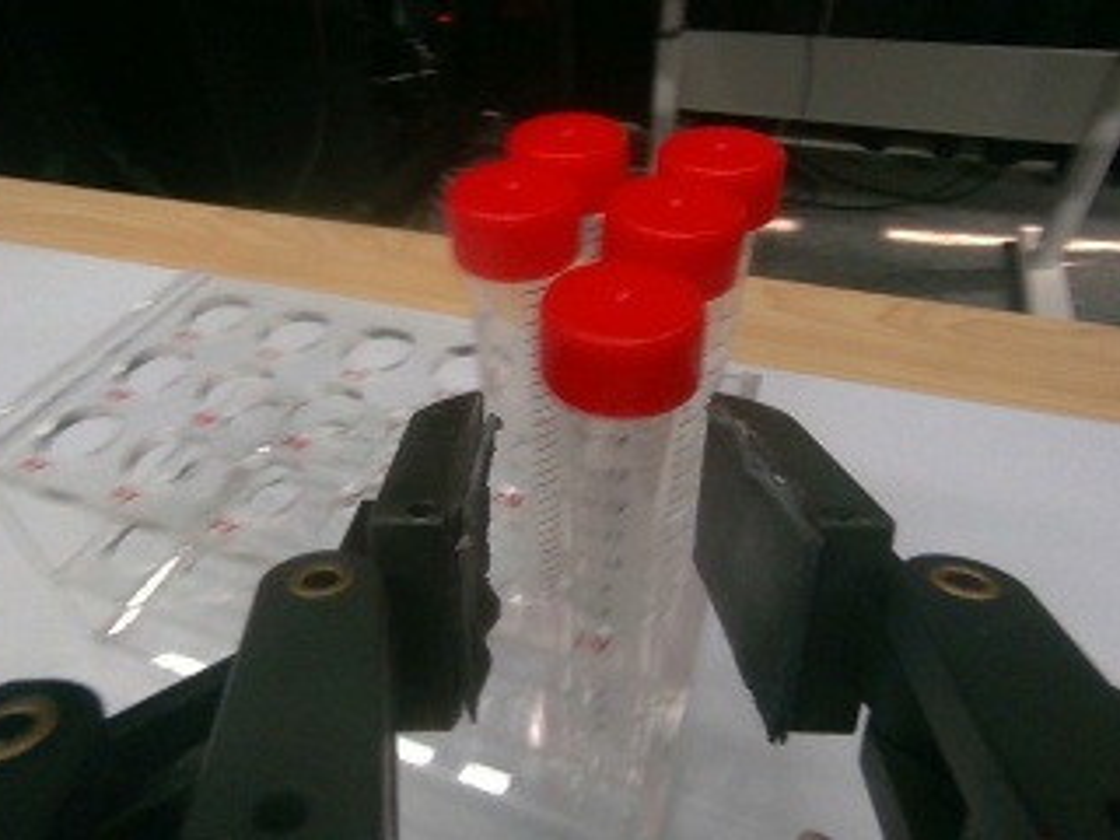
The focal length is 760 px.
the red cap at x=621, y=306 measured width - 2 centimeters.
